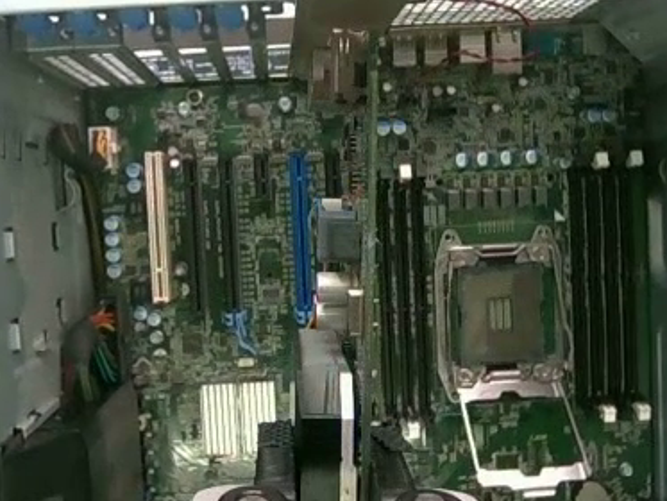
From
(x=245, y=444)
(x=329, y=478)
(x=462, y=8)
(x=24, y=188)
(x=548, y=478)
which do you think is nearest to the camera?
(x=329, y=478)

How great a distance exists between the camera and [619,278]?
0.43m

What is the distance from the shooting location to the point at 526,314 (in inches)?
16.73

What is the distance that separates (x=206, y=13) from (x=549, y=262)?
0.25 meters

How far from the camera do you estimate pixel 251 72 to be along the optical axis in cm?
38.1

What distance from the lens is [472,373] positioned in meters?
0.42

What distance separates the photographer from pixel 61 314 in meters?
0.35

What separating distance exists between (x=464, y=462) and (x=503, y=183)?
16.7cm

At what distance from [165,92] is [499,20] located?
19.1cm

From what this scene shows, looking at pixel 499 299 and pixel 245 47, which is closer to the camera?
pixel 245 47

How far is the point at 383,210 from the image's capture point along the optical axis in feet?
1.36

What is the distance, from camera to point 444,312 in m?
0.42

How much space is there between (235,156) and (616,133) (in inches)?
8.90

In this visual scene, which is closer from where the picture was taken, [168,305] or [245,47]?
[245,47]

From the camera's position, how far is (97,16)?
286mm

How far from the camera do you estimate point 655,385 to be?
429 millimetres

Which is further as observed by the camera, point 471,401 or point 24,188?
point 471,401

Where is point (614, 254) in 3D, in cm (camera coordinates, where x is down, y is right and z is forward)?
(0.2, 16.6, 42.7)

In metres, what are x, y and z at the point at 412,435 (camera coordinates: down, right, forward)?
(0.106, 0.045, 0.411)

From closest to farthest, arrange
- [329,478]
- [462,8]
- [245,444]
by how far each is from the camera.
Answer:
[329,478] → [462,8] → [245,444]

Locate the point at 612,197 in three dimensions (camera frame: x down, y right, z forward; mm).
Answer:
(-31, 165, 424)

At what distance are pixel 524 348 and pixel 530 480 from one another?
0.08 meters

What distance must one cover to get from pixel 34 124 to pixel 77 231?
0.08 m
